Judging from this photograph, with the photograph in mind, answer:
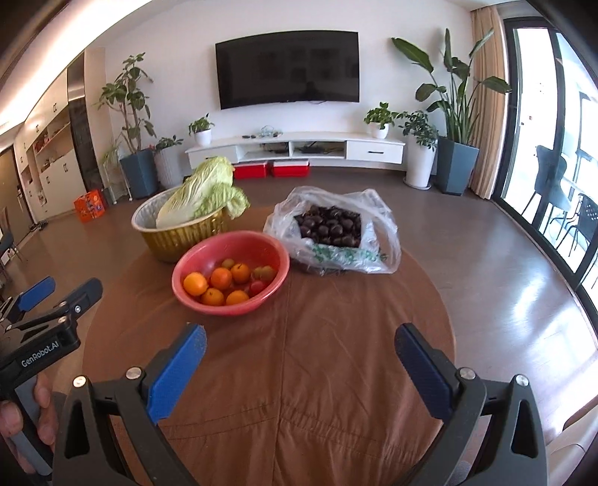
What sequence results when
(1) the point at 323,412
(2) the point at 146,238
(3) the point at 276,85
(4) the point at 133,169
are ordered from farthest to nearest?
1. (4) the point at 133,169
2. (3) the point at 276,85
3. (2) the point at 146,238
4. (1) the point at 323,412

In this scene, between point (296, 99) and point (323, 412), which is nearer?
point (323, 412)

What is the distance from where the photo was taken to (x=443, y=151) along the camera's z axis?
170.6 centimetres

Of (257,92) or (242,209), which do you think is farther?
(257,92)

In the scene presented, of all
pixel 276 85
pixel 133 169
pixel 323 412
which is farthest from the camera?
pixel 133 169

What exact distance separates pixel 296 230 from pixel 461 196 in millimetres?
2341

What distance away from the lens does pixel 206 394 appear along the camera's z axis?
24.0 centimetres

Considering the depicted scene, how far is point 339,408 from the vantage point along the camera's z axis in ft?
0.747

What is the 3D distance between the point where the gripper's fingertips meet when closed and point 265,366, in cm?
18.7

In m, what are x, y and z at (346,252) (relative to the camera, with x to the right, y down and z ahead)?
(0.079, -0.013, 0.383)

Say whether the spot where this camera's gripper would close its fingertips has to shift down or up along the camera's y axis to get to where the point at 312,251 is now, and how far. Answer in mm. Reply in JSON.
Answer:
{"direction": "up", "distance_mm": 49}

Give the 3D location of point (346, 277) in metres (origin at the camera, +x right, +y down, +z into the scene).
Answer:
(0.083, 0.033, 0.403)

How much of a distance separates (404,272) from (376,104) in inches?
82.24

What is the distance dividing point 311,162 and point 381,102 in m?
0.954

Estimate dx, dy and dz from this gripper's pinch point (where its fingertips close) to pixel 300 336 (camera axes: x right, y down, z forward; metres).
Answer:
(0.000, 0.073, 0.186)

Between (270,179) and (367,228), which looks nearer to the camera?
(367,228)

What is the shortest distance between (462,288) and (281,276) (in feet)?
3.696

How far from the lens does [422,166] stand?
1.790 metres

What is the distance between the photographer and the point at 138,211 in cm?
44.5

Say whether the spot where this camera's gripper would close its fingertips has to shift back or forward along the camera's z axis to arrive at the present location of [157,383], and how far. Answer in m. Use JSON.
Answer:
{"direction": "back", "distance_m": 0.070}

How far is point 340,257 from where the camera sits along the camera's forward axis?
0.375 meters

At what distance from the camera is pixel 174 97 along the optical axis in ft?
5.492

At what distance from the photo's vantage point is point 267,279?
1.223ft

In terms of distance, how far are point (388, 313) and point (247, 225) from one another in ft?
1.278

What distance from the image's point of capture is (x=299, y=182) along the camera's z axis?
204.8 centimetres

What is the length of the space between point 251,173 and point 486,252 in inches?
85.64

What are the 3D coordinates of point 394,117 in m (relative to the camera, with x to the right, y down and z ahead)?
(0.862, -1.285, 1.660)
